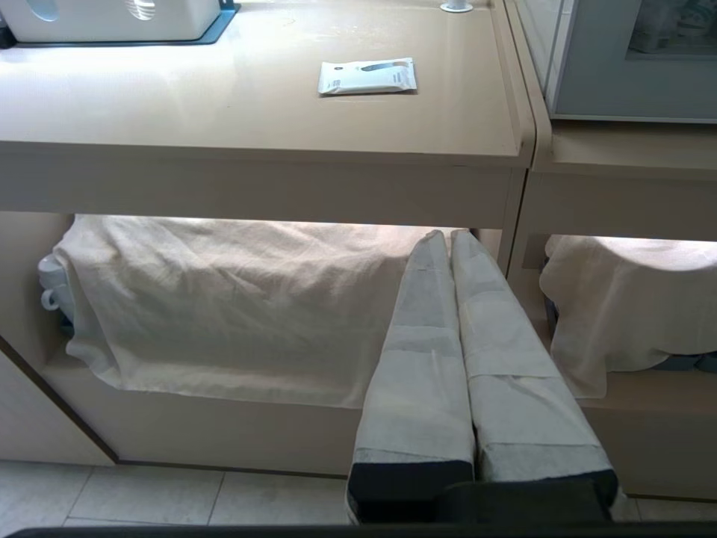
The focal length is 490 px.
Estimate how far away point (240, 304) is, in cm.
83.9
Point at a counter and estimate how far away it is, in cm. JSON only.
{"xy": [228, 113], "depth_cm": 56.1}
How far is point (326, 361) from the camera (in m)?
0.860
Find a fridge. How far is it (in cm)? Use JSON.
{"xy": [706, 90], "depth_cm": 49.4}
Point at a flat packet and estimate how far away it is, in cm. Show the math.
Position in the image: (367, 75)
Edges: (318, 79), (414, 74)
Apparent size = √((414 - 318)² + (79 - 74)²) = 96 px
True size ≈ 12.3 cm
Distance from the camera = focal length · true size / apparent size = 490 · 12.3 / 96 = 62.8 cm
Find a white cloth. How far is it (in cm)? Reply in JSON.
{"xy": [228, 306], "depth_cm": 84.4}
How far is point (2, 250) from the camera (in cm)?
78.4
